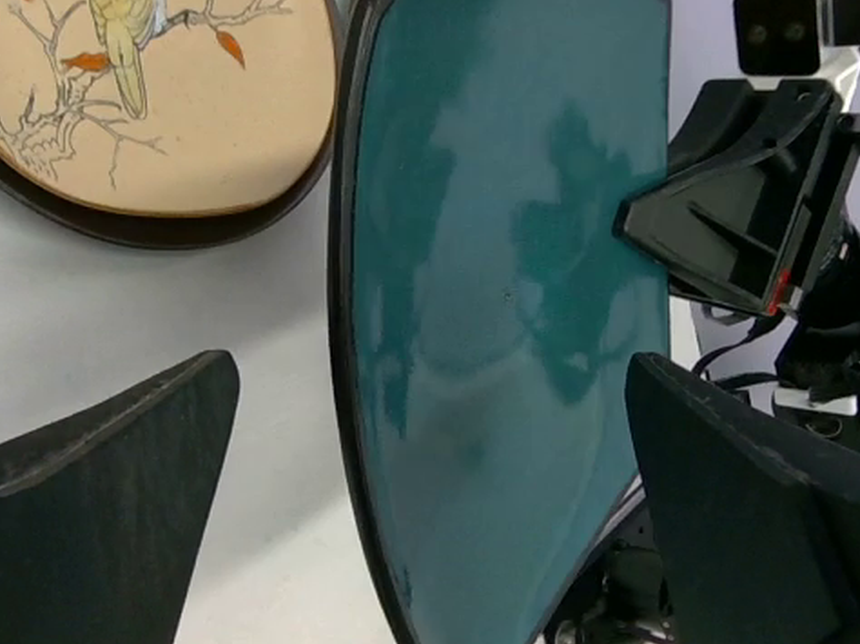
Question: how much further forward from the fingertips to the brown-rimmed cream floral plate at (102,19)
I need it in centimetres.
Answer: 22

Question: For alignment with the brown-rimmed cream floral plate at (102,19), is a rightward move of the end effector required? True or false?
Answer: false

